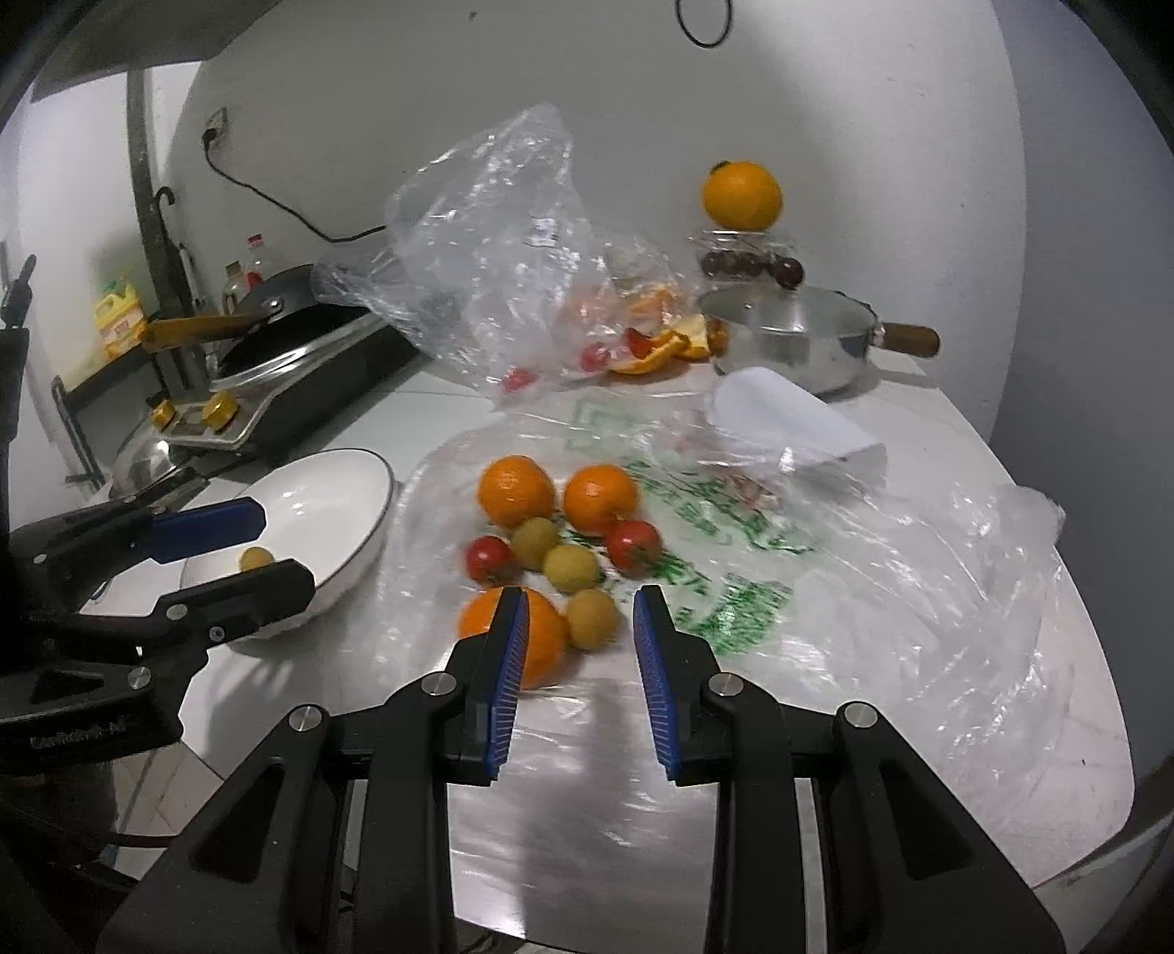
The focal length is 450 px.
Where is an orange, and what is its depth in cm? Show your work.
Pixel: (515, 492)
Endpoints: (478, 502), (550, 480)
Size in the image = √((550 - 478)² + (502 - 480)²) = 75 px
Physical size ≈ 4.1 cm
Depth = focal length × physical size / size in the image = 450 × 4.1 / 75 = 24.6 cm
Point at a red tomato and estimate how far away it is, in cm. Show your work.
Pixel: (633, 541)
Endpoints: (618, 524), (650, 568)
Size in the image = √((650 - 618)² + (568 - 524)²) = 54 px
Physical size ≈ 2.6 cm
Depth = focal length × physical size / size in the image = 450 × 2.6 / 54 = 21.7 cm
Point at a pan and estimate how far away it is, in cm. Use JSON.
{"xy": [817, 336], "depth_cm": 30.0}
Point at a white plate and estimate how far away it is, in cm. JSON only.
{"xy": [328, 505], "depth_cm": 30.2}
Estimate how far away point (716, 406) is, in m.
0.208
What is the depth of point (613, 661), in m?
0.181
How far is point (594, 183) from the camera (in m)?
0.540
